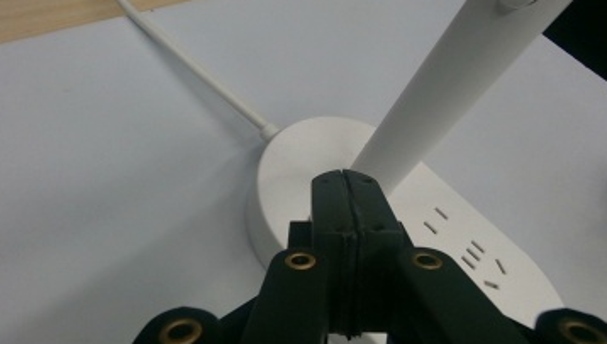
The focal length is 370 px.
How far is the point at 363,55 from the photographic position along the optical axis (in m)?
0.300

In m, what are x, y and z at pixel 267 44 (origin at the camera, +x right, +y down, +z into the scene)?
(-0.027, -0.093, 0.270)

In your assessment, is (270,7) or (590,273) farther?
(270,7)

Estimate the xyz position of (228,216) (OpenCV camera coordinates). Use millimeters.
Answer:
(-38, 22, 186)

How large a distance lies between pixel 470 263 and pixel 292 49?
0.190 meters

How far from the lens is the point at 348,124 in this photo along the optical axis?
204mm

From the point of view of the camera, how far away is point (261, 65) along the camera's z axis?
0.257 m

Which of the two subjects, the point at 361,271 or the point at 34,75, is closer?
the point at 361,271

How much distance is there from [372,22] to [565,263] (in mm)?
243

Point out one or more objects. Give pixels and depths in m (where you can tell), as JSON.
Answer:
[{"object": "post", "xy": [446, 77], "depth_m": 0.113}, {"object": "white cord", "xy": [194, 68]}]

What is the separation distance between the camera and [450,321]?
55 mm

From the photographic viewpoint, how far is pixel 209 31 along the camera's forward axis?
0.260m

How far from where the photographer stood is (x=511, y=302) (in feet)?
0.561

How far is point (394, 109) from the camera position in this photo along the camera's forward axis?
5.32 inches

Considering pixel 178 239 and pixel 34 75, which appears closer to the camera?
pixel 178 239

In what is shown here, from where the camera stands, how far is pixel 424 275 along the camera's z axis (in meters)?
0.067

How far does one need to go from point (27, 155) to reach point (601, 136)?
1.467ft

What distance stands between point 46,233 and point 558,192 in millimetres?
330
